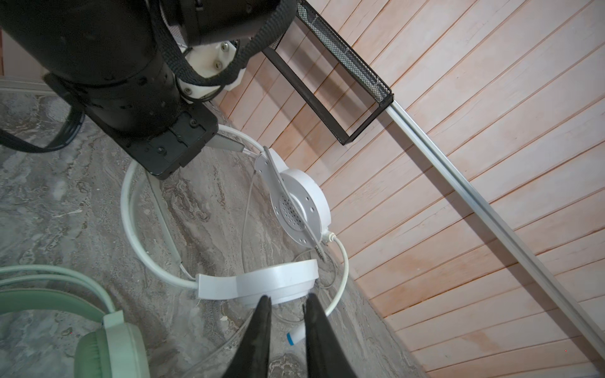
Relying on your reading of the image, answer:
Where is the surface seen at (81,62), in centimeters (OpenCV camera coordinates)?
(-8.8, -4.9, 9.1)

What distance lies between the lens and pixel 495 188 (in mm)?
487

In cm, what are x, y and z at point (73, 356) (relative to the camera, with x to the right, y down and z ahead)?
(-23.3, 17.6, 23.0)

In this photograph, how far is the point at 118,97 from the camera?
116 millimetres

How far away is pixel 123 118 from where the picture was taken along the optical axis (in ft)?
0.436

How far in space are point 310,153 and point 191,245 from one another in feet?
1.371

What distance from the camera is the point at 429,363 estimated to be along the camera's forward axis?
2.089 ft

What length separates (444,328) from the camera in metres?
0.599

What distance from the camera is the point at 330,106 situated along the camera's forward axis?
60.7 centimetres

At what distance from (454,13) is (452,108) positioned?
184 millimetres

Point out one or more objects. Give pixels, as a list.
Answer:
- white headphones (272, 281)

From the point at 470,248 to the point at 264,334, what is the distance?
668 mm

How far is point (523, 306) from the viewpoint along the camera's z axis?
510 millimetres

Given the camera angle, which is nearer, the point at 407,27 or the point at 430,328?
the point at 407,27

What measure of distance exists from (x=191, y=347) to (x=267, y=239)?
250mm

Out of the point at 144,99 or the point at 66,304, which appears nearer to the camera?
the point at 144,99

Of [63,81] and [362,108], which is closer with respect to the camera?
[63,81]

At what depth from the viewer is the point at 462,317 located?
574 mm
